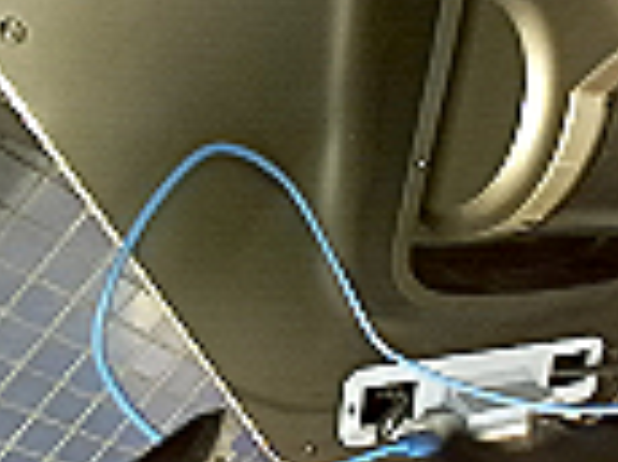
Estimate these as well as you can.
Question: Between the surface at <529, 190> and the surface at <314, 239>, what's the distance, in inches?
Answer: 4.3

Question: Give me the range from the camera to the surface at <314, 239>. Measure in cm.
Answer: 26.5

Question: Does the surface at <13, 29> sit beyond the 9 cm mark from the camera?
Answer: yes

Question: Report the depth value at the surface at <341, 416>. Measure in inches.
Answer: 11.9

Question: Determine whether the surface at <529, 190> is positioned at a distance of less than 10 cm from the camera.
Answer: no

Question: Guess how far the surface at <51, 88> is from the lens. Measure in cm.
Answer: 20.3

